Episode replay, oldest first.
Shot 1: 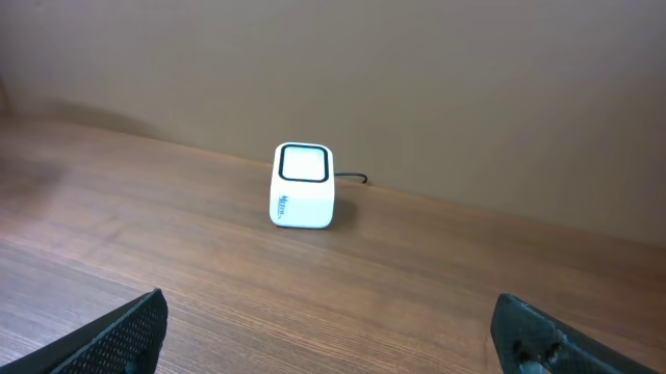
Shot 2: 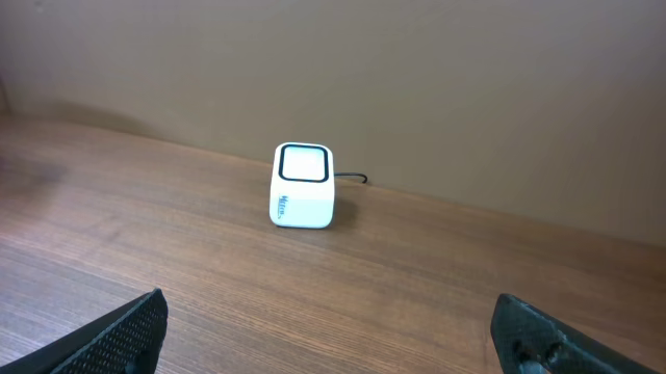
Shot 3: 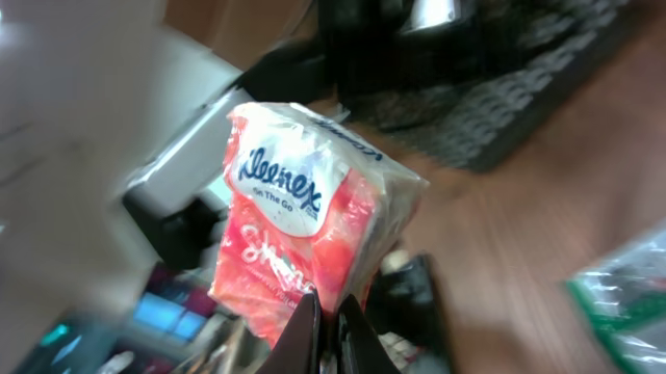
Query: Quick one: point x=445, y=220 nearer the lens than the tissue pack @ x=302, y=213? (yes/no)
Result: No
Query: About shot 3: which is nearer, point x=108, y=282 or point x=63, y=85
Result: point x=63, y=85
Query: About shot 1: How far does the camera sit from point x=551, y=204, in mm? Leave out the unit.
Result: 566
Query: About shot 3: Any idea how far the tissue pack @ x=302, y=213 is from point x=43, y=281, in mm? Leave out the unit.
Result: 5259
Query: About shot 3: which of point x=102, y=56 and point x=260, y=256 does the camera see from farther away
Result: point x=102, y=56
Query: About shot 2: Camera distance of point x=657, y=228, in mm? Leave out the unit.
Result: 533
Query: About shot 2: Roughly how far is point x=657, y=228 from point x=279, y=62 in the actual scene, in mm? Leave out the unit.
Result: 678
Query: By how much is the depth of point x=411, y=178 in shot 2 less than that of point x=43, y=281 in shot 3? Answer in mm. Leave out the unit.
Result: 3341
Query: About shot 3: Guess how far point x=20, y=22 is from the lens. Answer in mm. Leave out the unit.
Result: 2844
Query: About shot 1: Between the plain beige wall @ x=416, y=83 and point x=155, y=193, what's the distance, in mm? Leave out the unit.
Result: 452
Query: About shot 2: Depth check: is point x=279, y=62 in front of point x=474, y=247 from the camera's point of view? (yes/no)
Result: No
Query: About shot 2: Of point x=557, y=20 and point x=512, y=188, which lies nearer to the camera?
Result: point x=557, y=20
